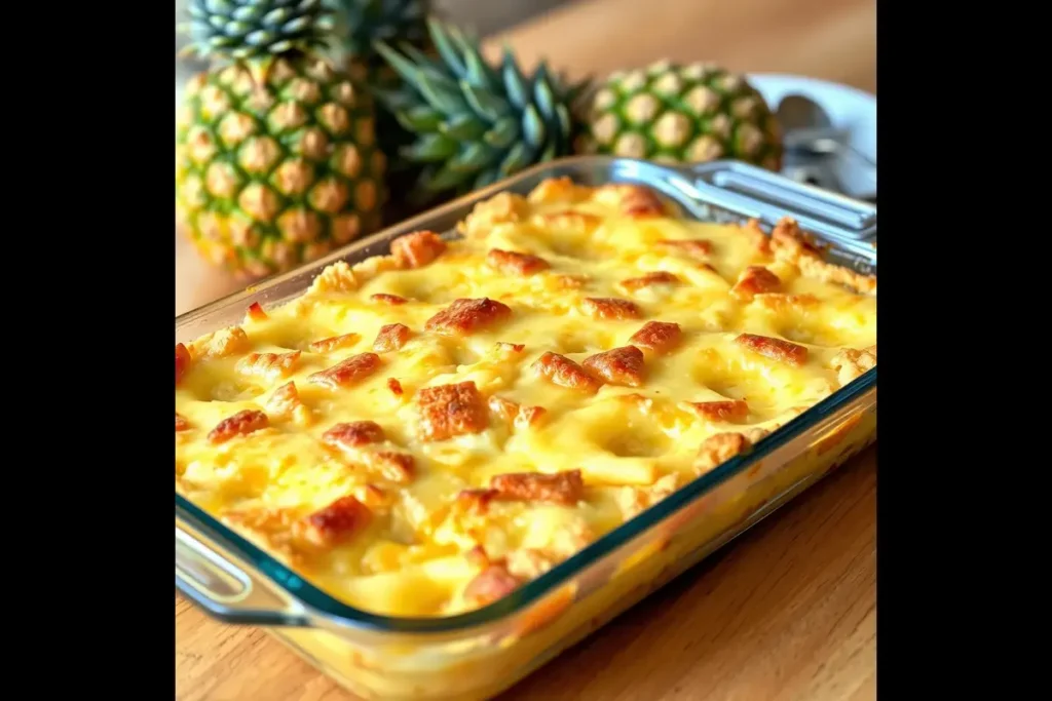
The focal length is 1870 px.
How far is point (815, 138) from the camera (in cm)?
95.0
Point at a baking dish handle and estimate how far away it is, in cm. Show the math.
Location: (784, 201)
Endpoints: (687, 171), (874, 228)
Span in the image = √((874 − 687)² + (228 − 171)²) = 195 px
True span ≈ 8.6 cm
Distance = focal length × true span ÷ span in the image = 1870 × 8.6 ÷ 195 = 82.5 cm
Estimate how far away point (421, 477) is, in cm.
63.7
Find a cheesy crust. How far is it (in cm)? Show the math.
Location: (508, 389)
Endpoints: (176, 483), (875, 283)
Span in the image = √((875 − 176)² + (483 − 283)²) = 727 px
True span ≈ 26.6 cm
Distance = focal length × true span ÷ span in the image = 1870 × 26.6 ÷ 727 = 68.4 cm
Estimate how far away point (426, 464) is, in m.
0.643
